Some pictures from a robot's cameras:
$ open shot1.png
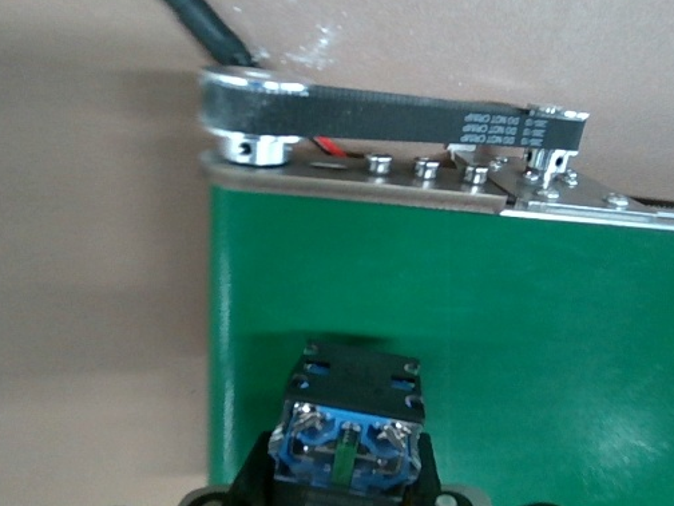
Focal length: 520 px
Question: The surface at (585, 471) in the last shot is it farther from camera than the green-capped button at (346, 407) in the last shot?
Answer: yes

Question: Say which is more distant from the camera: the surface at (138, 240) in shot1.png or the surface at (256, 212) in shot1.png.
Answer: the surface at (138, 240) in shot1.png

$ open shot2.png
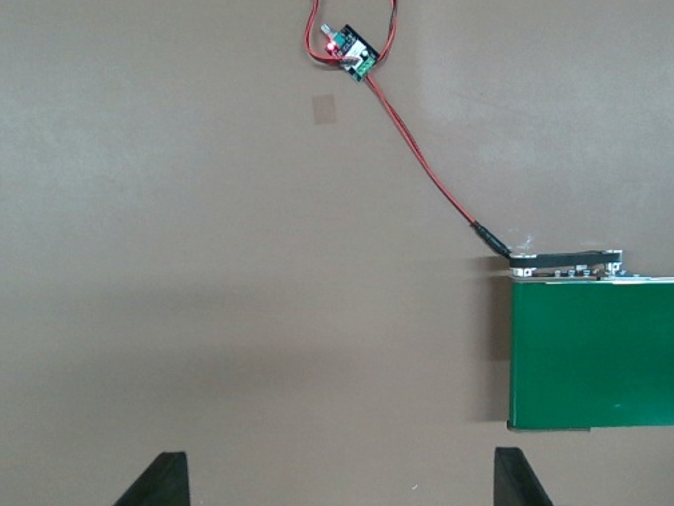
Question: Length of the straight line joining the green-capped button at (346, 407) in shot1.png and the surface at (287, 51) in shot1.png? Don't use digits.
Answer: twelve centimetres

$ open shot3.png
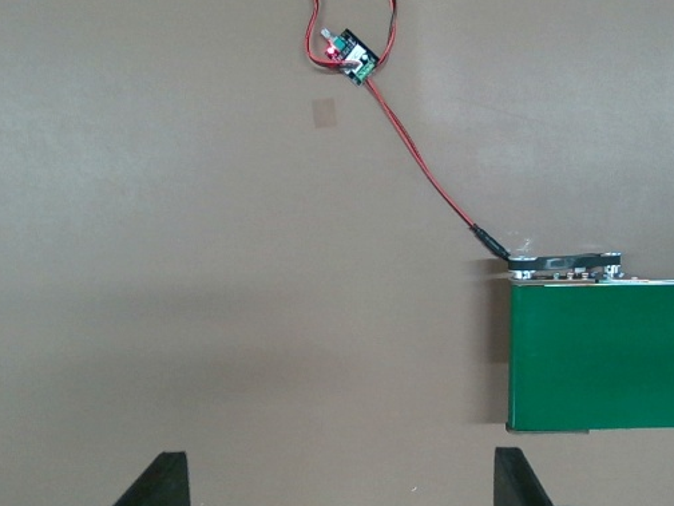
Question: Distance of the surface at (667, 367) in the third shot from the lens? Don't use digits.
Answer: forty-eight centimetres

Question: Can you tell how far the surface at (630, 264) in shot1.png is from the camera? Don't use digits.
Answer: sixteen centimetres

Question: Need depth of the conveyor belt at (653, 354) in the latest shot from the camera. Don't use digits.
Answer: forty-eight centimetres

